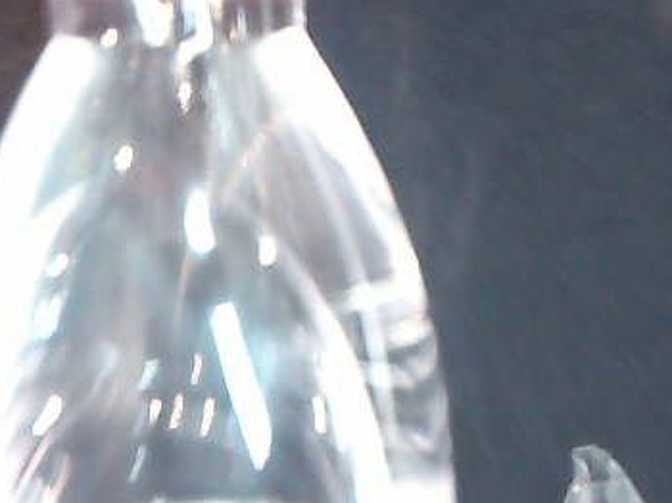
front-most of the point at (x=18, y=308), the point at (x=427, y=212):
point at (x=18, y=308)
the point at (x=8, y=75) to the point at (x=427, y=212) dist (meters):
0.068
nearest pick (the point at (x=8, y=75), the point at (x=227, y=484)):
point at (x=227, y=484)
the point at (x=519, y=396) range from camera (meters):
0.146
measured depth of the point at (x=461, y=114) (meters):
0.131
the point at (x=605, y=119) depth value (meters):
0.130
